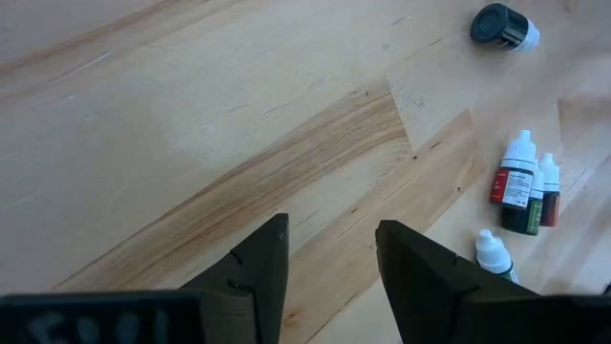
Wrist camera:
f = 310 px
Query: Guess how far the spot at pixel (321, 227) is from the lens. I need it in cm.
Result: Close to 13.3 cm.
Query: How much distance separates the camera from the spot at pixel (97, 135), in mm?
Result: 90 mm from the camera.
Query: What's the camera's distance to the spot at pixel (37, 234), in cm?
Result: I'd say 8.7 cm.
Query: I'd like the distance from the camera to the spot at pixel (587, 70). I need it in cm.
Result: Somewhere near 23.5 cm.
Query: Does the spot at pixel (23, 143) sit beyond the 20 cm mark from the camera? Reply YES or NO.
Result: NO
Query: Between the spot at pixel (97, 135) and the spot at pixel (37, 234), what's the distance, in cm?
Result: They're about 3.2 cm apart.
